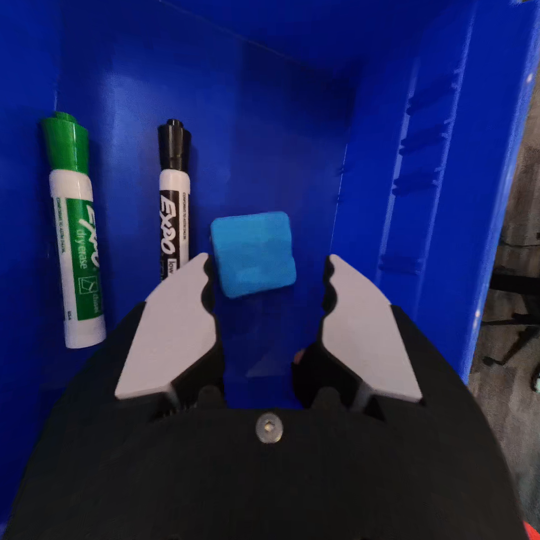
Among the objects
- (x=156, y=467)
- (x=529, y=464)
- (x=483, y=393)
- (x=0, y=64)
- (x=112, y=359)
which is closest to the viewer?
(x=156, y=467)

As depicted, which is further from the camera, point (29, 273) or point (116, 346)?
point (29, 273)

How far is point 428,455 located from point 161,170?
0.160m

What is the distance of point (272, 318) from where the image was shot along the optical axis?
17.9 centimetres

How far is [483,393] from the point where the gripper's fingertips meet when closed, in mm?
2302

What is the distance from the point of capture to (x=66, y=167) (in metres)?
0.113

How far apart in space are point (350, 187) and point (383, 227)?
4.9 centimetres

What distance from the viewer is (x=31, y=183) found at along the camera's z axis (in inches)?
4.39

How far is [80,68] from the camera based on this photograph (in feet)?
0.406

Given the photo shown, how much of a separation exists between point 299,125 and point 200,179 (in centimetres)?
8.3

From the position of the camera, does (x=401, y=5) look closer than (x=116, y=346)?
No

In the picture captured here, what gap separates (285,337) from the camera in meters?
0.185

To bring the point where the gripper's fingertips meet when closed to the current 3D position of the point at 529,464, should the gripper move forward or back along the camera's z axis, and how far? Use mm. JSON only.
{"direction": "forward", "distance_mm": 1834}

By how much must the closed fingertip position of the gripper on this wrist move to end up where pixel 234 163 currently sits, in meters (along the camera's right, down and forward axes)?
(-0.024, -0.065, 0.011)

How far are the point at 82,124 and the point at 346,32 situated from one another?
167mm

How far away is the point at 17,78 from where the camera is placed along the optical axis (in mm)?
98

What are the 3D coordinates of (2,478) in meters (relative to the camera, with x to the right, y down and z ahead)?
(-0.129, 0.101, 0.109)

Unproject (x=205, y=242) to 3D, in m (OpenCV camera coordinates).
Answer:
(-0.045, -0.019, 0.156)

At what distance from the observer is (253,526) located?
0.123 feet

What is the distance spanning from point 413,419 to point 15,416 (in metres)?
0.181

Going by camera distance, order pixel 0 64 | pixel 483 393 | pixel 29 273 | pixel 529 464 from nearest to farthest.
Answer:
pixel 0 64
pixel 29 273
pixel 483 393
pixel 529 464

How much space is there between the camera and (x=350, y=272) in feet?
0.358

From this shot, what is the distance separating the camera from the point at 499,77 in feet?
0.322

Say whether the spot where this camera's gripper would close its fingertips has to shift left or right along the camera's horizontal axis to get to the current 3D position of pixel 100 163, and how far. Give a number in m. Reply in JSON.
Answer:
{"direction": "left", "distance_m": 0.098}

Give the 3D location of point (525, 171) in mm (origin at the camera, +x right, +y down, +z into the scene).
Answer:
(1626, -624, 1442)

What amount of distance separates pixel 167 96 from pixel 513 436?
301.2 centimetres
